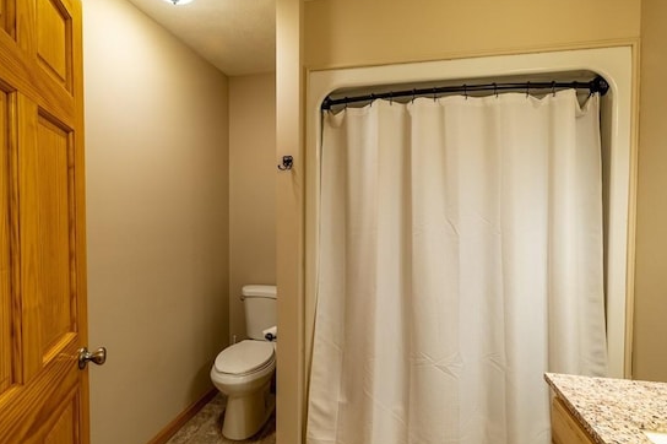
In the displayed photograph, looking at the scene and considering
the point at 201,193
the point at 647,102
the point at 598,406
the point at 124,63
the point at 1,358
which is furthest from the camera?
the point at 201,193

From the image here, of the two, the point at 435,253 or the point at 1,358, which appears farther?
the point at 435,253

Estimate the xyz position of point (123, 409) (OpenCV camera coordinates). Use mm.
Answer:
(-1077, 961, 1632)

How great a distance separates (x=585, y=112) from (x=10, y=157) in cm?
205

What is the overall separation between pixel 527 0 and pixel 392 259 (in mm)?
1349

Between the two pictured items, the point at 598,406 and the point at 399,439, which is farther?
the point at 399,439

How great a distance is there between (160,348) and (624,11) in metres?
2.87

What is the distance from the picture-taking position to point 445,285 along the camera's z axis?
158 centimetres

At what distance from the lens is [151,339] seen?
1.83 metres

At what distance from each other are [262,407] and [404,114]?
1953 millimetres

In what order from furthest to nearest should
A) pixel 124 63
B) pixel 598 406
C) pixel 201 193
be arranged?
pixel 201 193 > pixel 124 63 > pixel 598 406

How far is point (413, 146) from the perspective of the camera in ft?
5.32

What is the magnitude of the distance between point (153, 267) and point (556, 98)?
226cm

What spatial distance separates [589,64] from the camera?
146 cm

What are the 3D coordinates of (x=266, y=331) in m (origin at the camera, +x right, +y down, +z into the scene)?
(-0.47, 0.78, 2.27)

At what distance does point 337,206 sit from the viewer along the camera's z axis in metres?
1.74

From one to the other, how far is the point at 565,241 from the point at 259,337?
2000 mm

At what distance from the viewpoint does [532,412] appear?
1.49m

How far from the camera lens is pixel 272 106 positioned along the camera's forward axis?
8.37 feet

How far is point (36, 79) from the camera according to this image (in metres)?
0.76

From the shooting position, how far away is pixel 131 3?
1.72 metres

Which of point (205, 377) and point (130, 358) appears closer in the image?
point (130, 358)

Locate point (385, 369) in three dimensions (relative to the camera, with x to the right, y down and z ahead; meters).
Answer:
(0.27, 0.76, 1.63)
